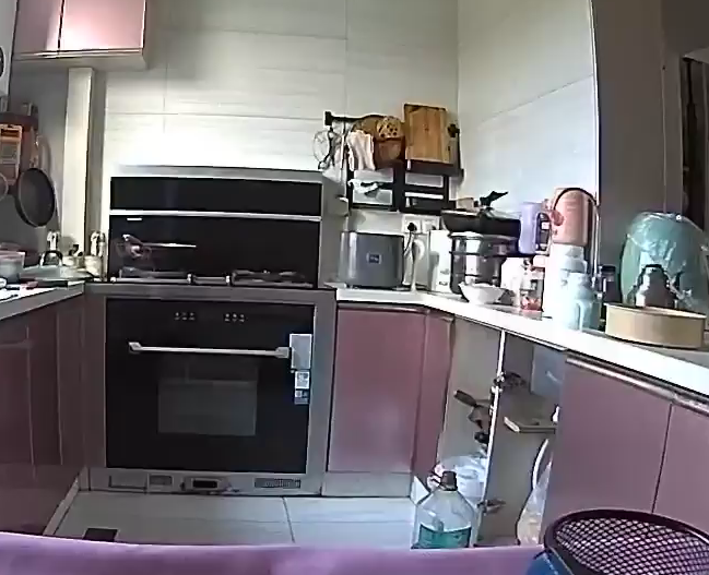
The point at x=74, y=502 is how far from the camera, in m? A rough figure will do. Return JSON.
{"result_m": 2.1}

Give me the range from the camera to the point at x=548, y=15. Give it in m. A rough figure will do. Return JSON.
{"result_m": 2.1}

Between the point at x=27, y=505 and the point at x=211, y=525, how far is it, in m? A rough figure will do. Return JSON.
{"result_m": 0.7}

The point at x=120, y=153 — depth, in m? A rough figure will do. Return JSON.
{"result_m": 2.8}

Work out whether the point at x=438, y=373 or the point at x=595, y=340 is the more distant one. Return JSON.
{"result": "point at x=438, y=373"}

